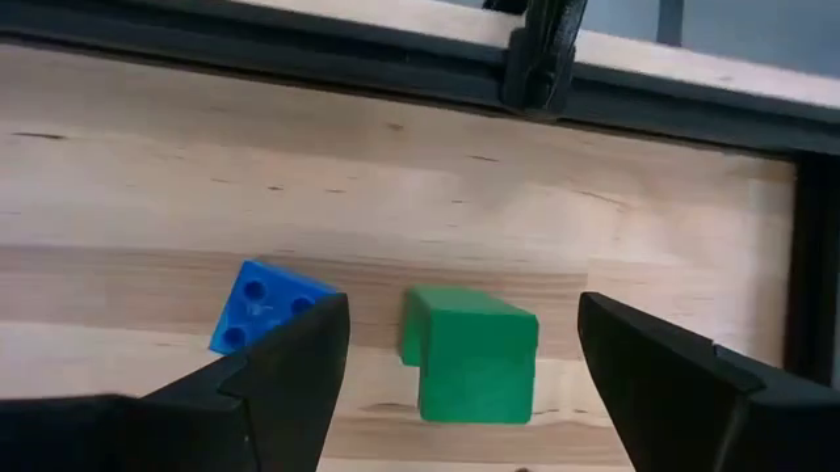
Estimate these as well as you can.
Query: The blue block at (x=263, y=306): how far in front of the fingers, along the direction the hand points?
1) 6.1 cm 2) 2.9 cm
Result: 2)
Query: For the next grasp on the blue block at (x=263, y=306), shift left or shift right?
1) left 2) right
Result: 1)
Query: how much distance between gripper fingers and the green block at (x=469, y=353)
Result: 1.2 cm
